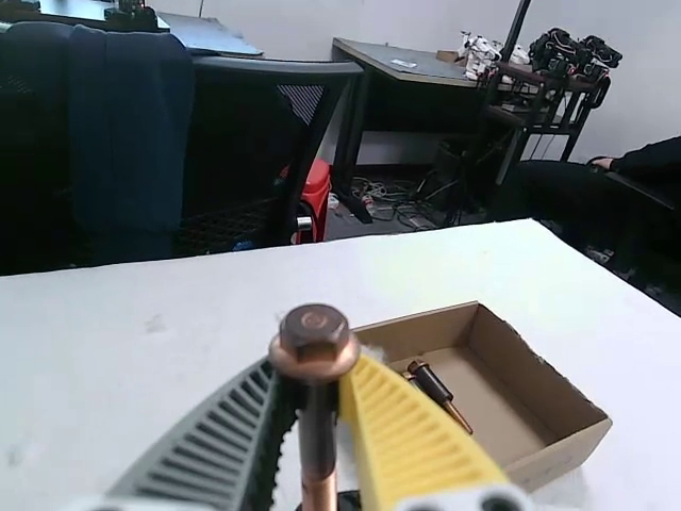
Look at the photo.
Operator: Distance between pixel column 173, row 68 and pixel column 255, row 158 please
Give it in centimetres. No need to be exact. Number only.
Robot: 21
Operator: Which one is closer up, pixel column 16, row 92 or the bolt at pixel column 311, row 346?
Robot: bolt at pixel column 311, row 346
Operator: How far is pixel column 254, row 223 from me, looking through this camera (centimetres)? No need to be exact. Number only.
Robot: 80
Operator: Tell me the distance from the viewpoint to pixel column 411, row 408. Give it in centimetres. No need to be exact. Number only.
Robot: 10
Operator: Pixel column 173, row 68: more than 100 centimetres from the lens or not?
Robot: No
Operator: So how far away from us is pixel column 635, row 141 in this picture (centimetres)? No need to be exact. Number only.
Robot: 202
